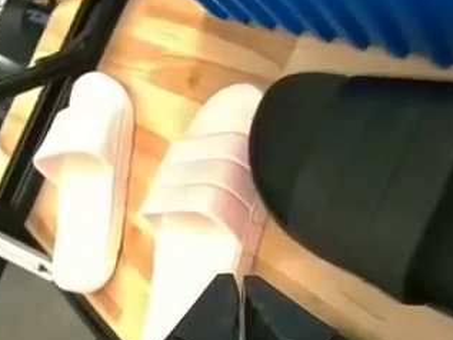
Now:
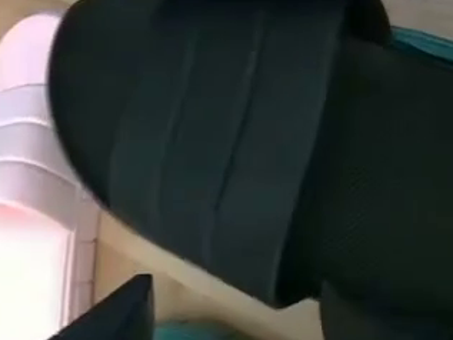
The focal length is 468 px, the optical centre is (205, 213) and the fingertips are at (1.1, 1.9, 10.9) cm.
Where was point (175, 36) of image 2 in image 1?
[351, 110]
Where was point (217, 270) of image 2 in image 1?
[360, 273]
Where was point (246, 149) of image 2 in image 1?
[393, 191]
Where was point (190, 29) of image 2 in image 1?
[363, 107]
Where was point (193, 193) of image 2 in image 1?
[351, 217]
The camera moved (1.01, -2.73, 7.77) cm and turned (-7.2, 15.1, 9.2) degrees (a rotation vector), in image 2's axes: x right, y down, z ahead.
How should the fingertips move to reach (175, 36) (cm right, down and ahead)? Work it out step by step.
Same point in image 1: (351, 110)
Lens distortion: small
With the camera's turn undone = (351, 110) rotated by (7.2, -15.1, -9.2) degrees = (204, 39)
Shift in x = 204 - 175 = 29 px
Pixels from centre = 204 - 205 = -1 px
Depth = (focal length * move right - pixels from centre * move ahead) / shift = (468 * 1.01 - (-1) * 7.77) / 29 = (472.68 - (-7.77)) / 29 = 480.45 / 29 = 16.6 cm
Right of the camera = (x - centre x) * depth / focal length = (175 - 205) * 16.6 / 468 = -1.1 cm
Down from the camera = (y - centre y) * depth / focal length = (36 - 213) * 16.6 / 468 = -6.3 cm
From the fingertips = (right, down, depth) - fingertips = (-1.1, -6.3, 16.6) - (1.1, 1.9, 10.9) = (-2.2, -8.2, 5.7) cm
Would closing now pinch that exact spot? no
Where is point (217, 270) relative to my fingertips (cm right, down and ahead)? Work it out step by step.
Same point in image 1: (360, 273)
Lens distortion: small
With the camera's turn undone = (360, 273) rotated by (7.2, -15.1, -9.2) degrees = (234, 198)
Shift in y = 198 - 270 = -72 px
Pixels from centre = 198 - 213 = -15 px
Depth = (focal length * move down - pixels from centre * move ahead) / shift = (468 * (-2.73) - (-15) * 7.77) / (-72) = (-1277.64 - (-116.55)) / (-72) = -1161.09 / (-72) = 16.1 cm
Right of the camera = (x - centre x) * depth / focal length = (217 - 205) * 16.1 / 468 = 0.4 cm
Down from the camera = (y - centre y) * depth / focal length = (270 - 213) * 16.1 / 468 = 2.0 cm
From the fingertips = (right, down, depth) - fingertips = (0.4, 2.0, 16.1) - (1.1, 1.9, 10.9) = (-0.7, 0.1, 5.2) cm
Would closing now pinch that exact spot? no
